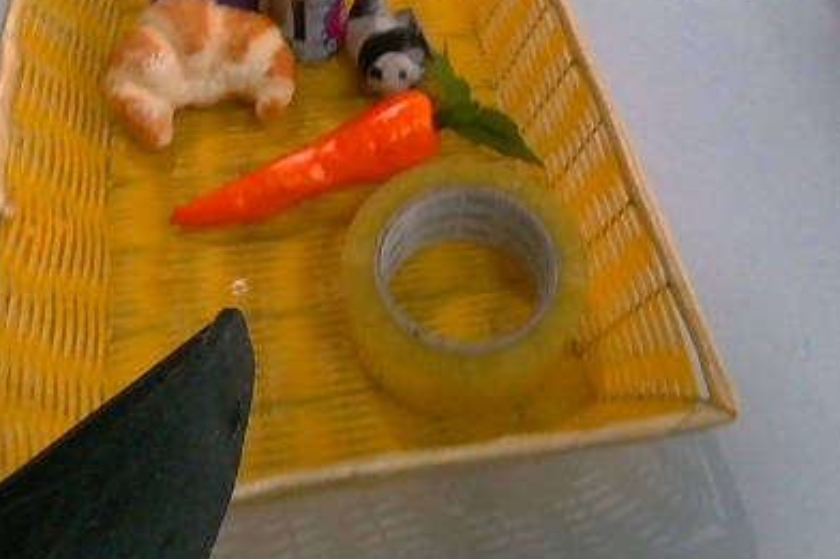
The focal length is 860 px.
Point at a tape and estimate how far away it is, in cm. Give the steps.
Location: (446, 200)
Endpoints: (466, 159), (466, 414)
Apparent size = 414 - 159 = 255 px
True size ≈ 11.9 cm
Depth = focal length × true size / apparent size = 860 × 11.9 / 255 = 40.1 cm
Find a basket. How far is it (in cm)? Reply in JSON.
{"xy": [88, 285], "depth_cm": 39.4}
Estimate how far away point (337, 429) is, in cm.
38.1
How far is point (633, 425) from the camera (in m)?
0.338
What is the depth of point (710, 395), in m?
0.352
